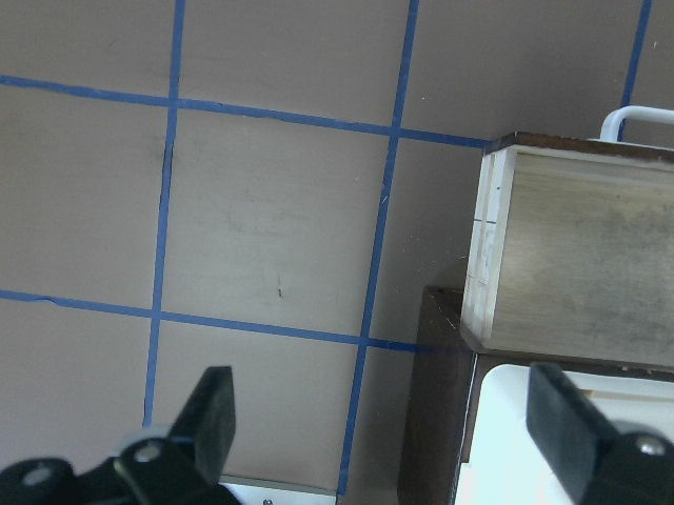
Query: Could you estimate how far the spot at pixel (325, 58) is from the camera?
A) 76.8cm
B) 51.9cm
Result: B
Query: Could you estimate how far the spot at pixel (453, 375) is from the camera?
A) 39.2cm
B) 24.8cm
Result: A
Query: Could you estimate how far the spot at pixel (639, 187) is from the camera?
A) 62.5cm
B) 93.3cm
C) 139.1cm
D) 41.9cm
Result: D
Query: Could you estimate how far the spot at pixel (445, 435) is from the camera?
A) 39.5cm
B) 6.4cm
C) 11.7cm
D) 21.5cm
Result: A
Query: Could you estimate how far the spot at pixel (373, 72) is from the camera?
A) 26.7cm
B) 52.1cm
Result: B
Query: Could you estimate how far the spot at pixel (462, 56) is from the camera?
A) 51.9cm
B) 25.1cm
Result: A
